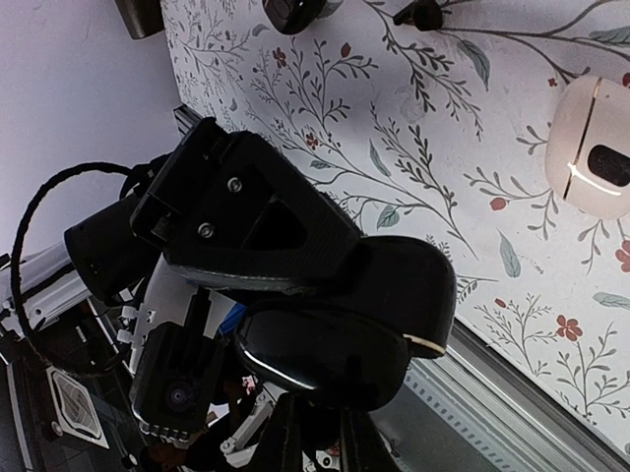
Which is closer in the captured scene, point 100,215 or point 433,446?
point 100,215

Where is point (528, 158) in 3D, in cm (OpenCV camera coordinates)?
(10.0, -3.6, 13.5)

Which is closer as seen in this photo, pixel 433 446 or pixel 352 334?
pixel 352 334

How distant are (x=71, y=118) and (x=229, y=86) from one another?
1.241 ft

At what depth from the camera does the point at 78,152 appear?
0.528m

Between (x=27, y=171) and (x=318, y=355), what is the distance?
69.5 cm

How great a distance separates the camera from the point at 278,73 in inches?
10.52

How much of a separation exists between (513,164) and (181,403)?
194 millimetres

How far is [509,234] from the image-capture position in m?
0.164

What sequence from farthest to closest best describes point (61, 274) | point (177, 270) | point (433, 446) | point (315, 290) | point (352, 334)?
point (433, 446), point (61, 274), point (177, 270), point (315, 290), point (352, 334)

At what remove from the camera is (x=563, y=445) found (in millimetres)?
180

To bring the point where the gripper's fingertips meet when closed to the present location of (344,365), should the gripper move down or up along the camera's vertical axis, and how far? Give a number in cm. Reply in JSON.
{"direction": "up", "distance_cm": 2.5}

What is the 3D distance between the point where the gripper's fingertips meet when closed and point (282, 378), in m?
0.029

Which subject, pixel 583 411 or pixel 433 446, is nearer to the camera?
pixel 583 411

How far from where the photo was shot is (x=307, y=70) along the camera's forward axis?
0.234 m

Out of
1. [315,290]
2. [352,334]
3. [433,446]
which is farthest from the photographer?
[433,446]

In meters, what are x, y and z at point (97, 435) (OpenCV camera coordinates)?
(-2.741, 2.522, 3.065)

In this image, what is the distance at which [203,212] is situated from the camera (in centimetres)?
12.8

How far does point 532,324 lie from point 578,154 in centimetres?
12.2

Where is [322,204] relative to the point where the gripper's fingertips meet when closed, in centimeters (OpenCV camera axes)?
(0.0, -6.2, 1.0)

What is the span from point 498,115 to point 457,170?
0.044m

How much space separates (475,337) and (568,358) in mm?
85

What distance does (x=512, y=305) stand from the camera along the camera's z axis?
7.19 inches

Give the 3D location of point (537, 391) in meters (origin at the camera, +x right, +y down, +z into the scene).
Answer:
(0.169, 0.120, 0.198)

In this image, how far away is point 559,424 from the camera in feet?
0.603

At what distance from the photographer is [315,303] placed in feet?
0.255

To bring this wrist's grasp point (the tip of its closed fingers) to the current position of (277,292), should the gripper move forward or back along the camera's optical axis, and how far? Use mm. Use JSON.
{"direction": "forward", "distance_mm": 18}
